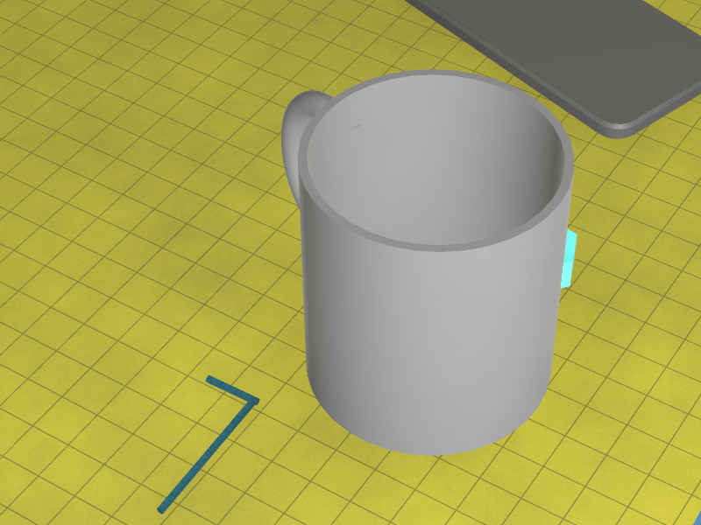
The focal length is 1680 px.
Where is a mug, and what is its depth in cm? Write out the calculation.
Location: (427, 308)
Edges: (418, 70), (461, 452)
Size in the image = sqrt((461 - 418)^2 + (452 - 70)^2) = 384 px
Actual size: about 13.2 cm
Distance = focal length * actual size / size in the image = 1680 * 13.2 / 384 = 57.8 cm
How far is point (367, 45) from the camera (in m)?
0.744
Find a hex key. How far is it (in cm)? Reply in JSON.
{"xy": [216, 442], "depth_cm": 58.2}
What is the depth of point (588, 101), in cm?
70.3
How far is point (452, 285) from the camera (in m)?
0.522
